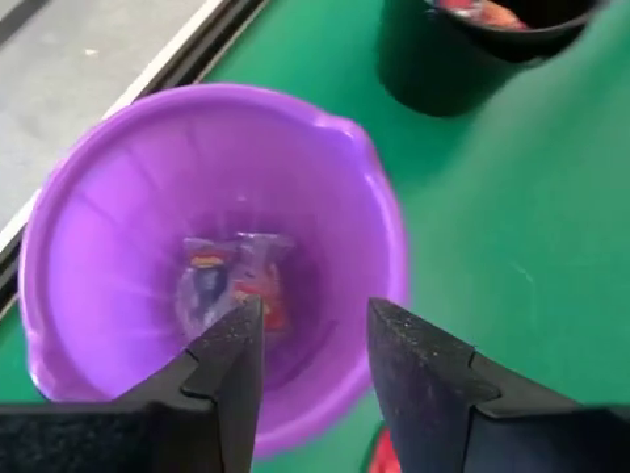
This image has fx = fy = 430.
Q: Is the purple cup seen at (219, 159) left or right of the gripper, and by how much?
A: Left 4 cm
Q: tool tip to the black cup seen at (450, 58), distance please
A: Approximately 24 cm
Q: What's the approach-axis offset to the purple cup seen at (219, 159) from the fingertips?
A: Approximately 15 cm
